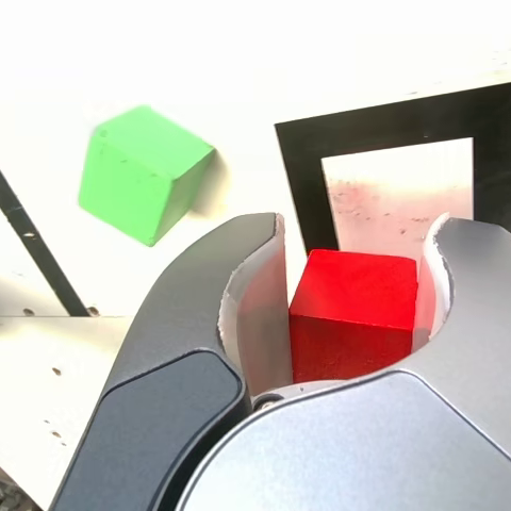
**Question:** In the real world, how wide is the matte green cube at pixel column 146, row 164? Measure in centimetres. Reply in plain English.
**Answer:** Probably around 5.2 cm.

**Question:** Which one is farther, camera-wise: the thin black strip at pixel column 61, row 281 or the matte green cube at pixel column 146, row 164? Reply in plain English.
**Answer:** The thin black strip lies farther out.

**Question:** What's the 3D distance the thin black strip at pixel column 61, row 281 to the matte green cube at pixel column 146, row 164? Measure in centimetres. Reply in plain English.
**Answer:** Somewhere around 16.3 cm.

